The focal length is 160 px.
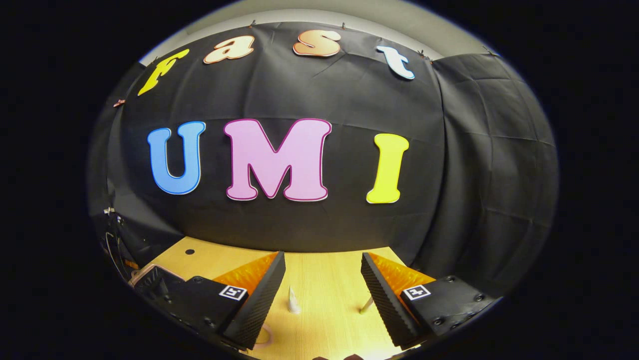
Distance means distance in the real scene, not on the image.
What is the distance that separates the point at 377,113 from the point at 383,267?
58.5 cm

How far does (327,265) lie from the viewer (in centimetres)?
58.3

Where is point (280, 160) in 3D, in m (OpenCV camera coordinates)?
(-0.129, -0.087, 0.504)

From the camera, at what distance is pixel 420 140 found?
1.896 feet

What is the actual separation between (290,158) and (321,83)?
0.332 meters

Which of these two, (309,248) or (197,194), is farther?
(309,248)

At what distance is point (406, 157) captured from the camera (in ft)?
1.907

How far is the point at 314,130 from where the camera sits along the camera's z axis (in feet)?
1.628

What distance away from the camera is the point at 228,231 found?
0.572 metres

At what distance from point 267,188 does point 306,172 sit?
0.480ft

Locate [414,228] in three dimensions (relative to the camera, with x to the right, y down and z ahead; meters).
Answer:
(0.479, 0.253, 0.687)

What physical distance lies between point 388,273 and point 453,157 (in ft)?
2.677

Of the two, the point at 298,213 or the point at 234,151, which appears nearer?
the point at 234,151

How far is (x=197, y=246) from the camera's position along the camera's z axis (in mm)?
546

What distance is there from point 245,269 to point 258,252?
628 millimetres

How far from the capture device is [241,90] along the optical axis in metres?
0.421

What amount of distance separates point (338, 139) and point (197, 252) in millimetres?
810

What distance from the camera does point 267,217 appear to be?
1.840 ft

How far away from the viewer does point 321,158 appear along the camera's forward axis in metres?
0.523

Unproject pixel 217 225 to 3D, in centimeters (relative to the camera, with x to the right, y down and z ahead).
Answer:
(-43.2, 19.7, 55.3)

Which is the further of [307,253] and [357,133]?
[307,253]
